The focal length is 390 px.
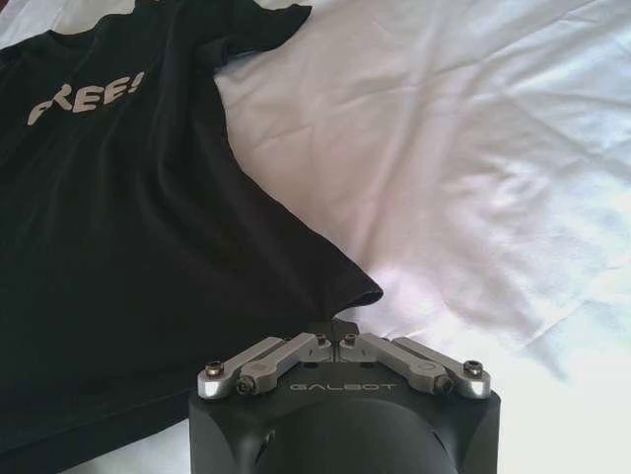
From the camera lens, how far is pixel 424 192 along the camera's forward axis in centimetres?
28.2

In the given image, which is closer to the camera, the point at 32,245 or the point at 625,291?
the point at 625,291

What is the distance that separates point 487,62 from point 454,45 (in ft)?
0.132

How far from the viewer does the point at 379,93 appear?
0.351 meters

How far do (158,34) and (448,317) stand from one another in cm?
57.7

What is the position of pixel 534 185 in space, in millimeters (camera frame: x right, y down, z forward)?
(156, -38, 266)

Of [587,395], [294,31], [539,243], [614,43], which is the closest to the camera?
[587,395]

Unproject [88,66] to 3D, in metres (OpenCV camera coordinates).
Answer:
(-0.328, -0.255, 0.564)

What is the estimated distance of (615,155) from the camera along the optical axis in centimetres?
26.1

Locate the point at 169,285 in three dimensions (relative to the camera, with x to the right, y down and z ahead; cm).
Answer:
(-10.8, 3.5, 29.3)

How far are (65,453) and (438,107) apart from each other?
1.252ft

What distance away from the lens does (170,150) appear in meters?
0.367

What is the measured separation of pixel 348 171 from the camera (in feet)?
1.017

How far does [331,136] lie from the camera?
0.336 meters

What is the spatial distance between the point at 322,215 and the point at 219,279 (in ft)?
0.297

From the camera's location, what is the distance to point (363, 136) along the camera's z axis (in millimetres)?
326

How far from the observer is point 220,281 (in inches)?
11.07

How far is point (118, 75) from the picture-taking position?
1.736 ft

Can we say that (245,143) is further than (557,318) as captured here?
Yes

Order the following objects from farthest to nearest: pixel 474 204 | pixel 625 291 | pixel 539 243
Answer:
1. pixel 474 204
2. pixel 539 243
3. pixel 625 291

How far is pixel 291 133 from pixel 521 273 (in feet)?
0.728

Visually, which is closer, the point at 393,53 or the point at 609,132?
the point at 609,132

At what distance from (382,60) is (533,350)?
0.293 meters
